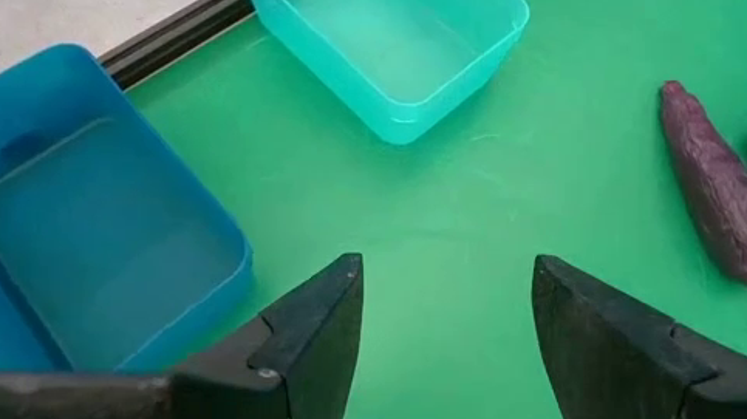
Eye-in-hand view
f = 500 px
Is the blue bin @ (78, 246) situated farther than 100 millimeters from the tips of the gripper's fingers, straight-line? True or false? true
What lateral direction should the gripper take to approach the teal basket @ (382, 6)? left
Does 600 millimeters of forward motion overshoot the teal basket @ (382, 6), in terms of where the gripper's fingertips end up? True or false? true
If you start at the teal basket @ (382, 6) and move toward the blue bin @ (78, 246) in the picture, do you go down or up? down
